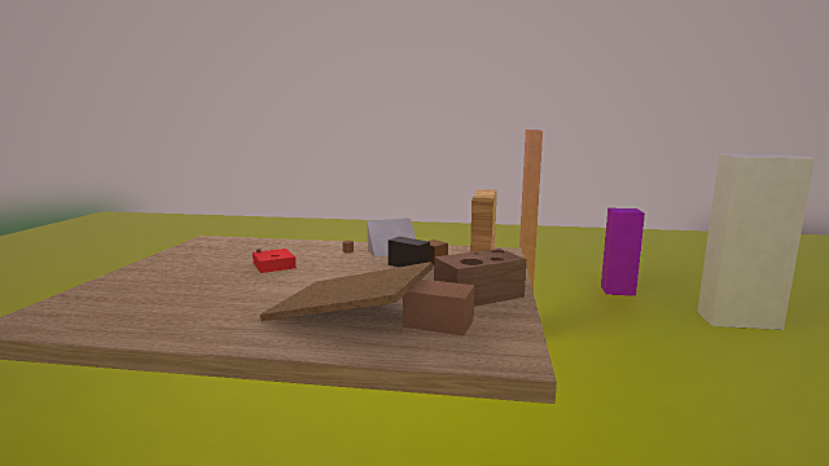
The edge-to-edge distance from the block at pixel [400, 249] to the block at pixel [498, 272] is 4.9 inches.
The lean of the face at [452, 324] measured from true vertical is 0 degrees.
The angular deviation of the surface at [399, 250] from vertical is 1 degree.
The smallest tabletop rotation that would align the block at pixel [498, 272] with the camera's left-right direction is 26 degrees.
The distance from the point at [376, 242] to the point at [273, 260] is 8.9 inches.
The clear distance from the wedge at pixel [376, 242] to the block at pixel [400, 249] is 1.9 inches.
